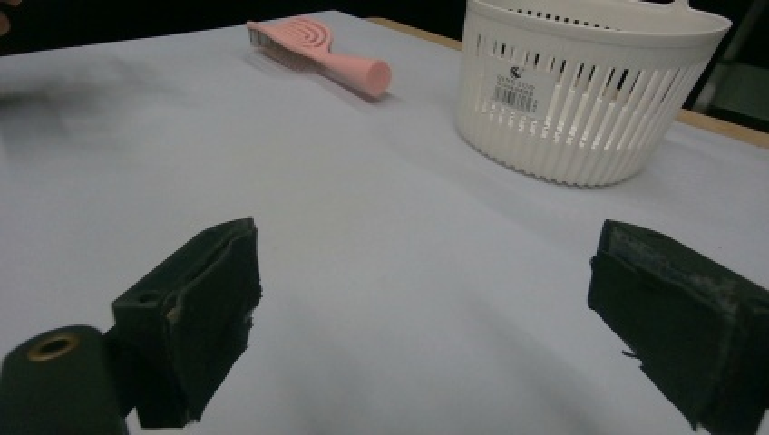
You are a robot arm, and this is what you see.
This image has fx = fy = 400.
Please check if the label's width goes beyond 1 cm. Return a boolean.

True

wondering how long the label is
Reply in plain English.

The actual length of the label is close to 4.5 cm.

